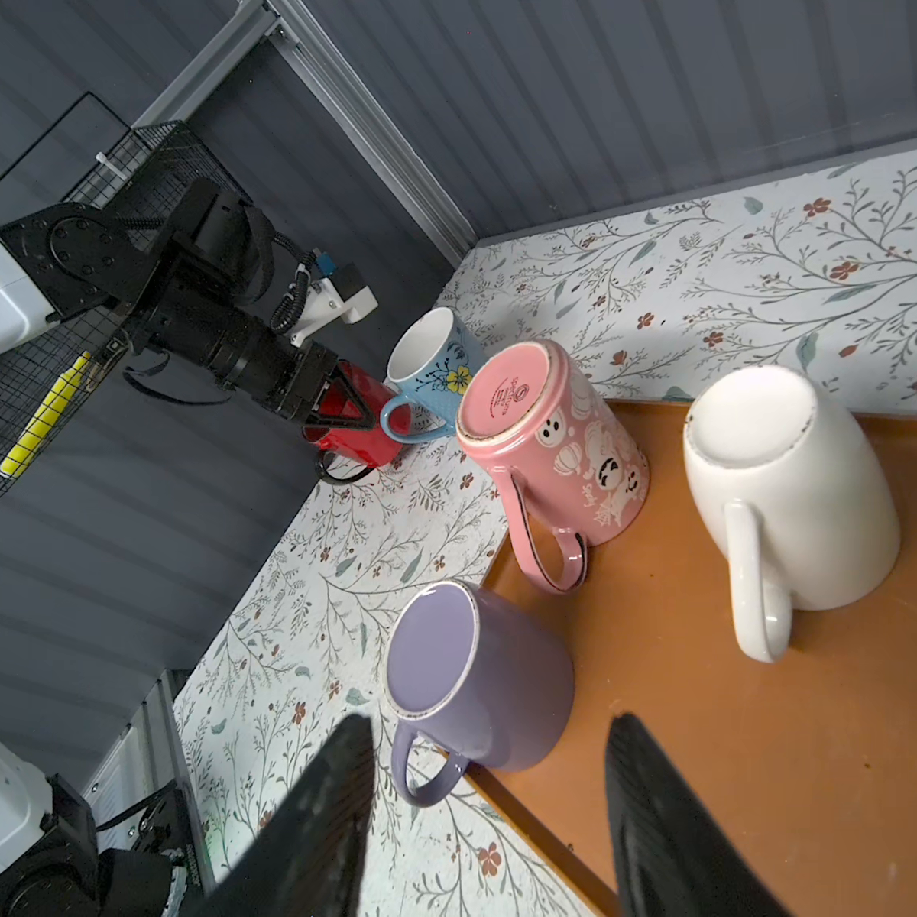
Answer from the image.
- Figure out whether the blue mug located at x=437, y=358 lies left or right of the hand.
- left
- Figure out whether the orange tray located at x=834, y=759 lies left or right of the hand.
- right
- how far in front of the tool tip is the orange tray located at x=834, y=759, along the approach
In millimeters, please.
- 81 mm
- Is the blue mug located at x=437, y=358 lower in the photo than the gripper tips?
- no
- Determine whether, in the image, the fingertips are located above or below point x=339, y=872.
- above
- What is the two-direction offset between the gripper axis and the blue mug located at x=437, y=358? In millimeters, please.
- left by 52 mm / down by 42 mm
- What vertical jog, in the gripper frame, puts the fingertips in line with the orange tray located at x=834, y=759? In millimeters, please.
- down by 122 mm
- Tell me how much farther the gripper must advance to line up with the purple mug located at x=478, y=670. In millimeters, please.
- 126 mm
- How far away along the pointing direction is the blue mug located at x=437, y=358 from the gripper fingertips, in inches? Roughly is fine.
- 14 in
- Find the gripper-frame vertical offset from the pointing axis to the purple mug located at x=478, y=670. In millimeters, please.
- down by 124 mm
